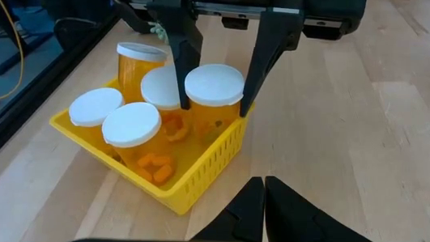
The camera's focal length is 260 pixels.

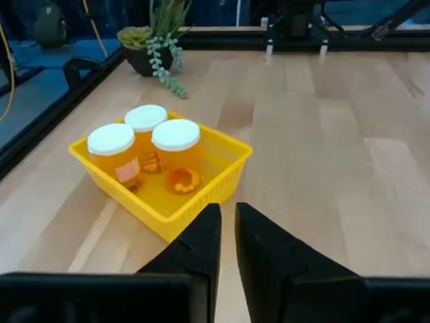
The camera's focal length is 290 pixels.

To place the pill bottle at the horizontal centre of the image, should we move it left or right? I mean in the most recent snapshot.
right

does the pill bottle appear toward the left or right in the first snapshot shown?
left

